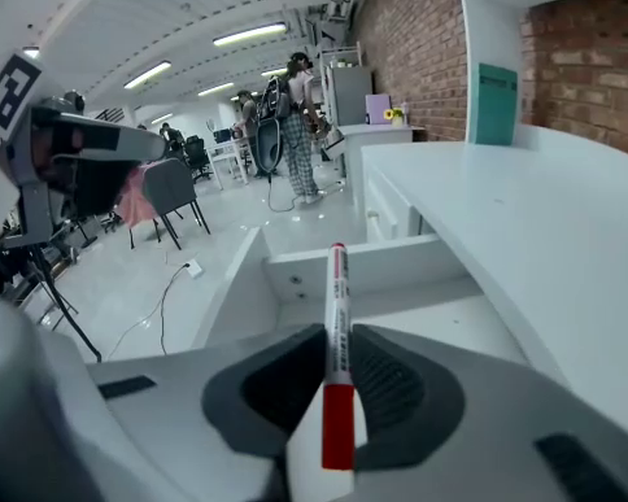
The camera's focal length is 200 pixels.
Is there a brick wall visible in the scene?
Yes, there is.
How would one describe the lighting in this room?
Bright, from overhead ceiling lights
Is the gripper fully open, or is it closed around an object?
Closed around an object
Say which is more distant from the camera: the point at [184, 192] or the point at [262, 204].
the point at [262, 204]
